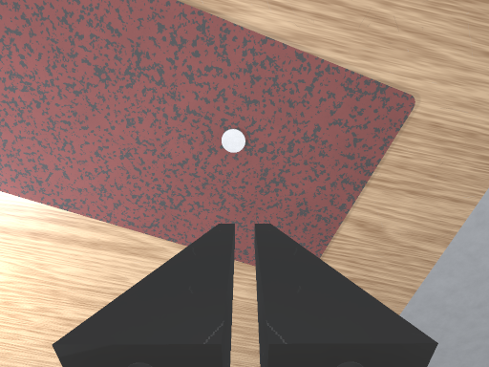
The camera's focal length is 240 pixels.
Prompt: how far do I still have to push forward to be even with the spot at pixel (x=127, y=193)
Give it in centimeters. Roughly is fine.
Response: approx. 15 centimeters

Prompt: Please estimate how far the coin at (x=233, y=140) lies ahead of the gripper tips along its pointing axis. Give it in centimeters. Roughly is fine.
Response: approx. 14 centimeters

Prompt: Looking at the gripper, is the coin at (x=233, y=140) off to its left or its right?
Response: left

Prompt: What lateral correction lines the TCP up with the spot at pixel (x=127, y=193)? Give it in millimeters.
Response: left 128 millimeters

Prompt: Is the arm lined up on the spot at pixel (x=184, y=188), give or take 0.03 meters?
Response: no

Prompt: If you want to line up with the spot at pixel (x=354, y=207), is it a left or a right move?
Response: right

